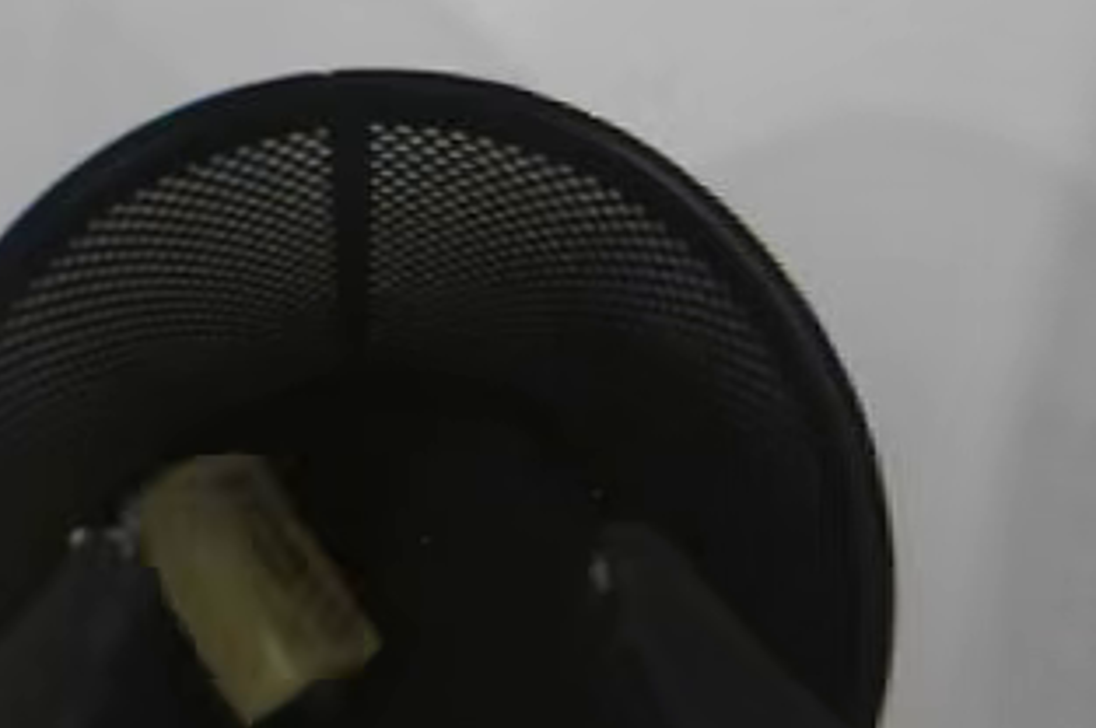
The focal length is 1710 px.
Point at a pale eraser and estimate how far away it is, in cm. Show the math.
Location: (257, 579)
Edge pixels: (166, 469), (316, 684)
Size in pixels = sqrt((316 - 166)^2 + (684 - 469)^2) = 262 px
Real size: about 3.4 cm
Distance from the camera = focal length * real size / size in pixels = 1710 * 3.4 / 262 = 22.2 cm
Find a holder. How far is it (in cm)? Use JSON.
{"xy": [365, 127], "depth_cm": 15.8}
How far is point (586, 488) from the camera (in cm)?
22.8
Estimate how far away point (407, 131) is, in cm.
15.8
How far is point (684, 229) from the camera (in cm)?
14.8
